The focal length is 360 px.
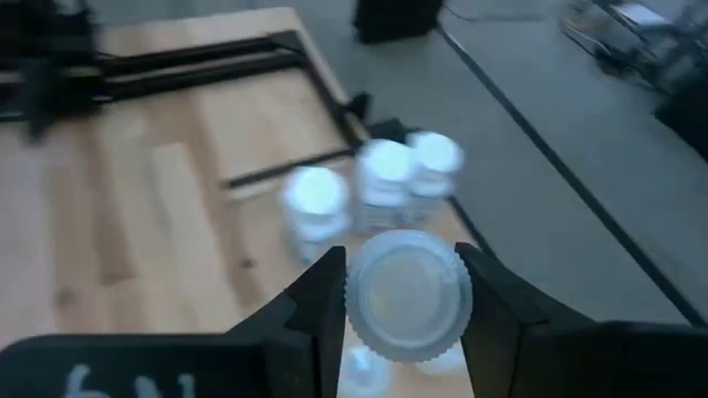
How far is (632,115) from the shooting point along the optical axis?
1.96m

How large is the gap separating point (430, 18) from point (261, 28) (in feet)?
5.30

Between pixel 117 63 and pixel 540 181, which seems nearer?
pixel 117 63

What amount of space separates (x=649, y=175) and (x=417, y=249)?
84.91 inches

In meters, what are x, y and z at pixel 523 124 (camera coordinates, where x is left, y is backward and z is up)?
(-0.832, -1.789, 0.393)

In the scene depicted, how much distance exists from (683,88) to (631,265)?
1.15m

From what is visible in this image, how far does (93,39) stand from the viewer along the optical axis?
1.633ft

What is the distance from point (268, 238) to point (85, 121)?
33.3cm

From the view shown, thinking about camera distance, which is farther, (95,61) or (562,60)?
(562,60)

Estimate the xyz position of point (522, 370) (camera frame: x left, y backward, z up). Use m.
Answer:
(-0.028, -0.061, -0.029)

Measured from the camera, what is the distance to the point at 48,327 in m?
0.38

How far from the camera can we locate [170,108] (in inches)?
22.26

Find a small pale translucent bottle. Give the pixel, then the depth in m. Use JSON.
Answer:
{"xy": [406, 293], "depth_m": 0.090}

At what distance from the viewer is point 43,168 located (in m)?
0.48

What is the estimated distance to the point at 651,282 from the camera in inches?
54.13

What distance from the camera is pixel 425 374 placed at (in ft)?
1.37

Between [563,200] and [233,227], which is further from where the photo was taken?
[563,200]

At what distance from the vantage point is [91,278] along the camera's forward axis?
41.4 cm
